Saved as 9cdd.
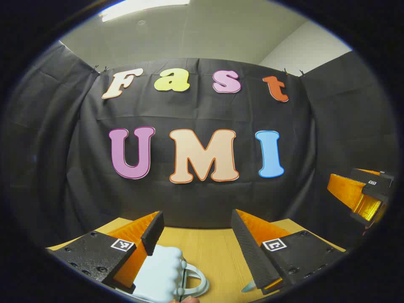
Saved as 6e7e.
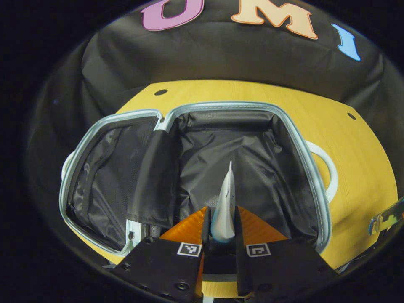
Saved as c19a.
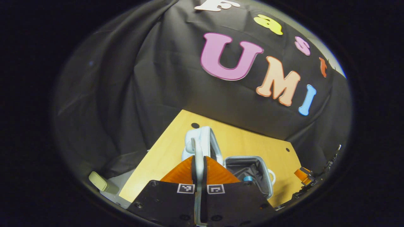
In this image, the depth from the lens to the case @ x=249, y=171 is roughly 38.5 centimetres.
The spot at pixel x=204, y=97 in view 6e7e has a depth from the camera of 40.6 centimetres.
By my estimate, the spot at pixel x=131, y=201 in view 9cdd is 62.3 centimetres from the camera.
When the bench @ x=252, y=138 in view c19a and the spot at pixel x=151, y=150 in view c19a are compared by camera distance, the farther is the bench @ x=252, y=138 in view c19a.
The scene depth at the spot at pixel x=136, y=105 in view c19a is 64.5 centimetres.
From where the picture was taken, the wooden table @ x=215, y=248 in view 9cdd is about 42.7 centimetres away.
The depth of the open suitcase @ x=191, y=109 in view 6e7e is 24.8 centimetres.
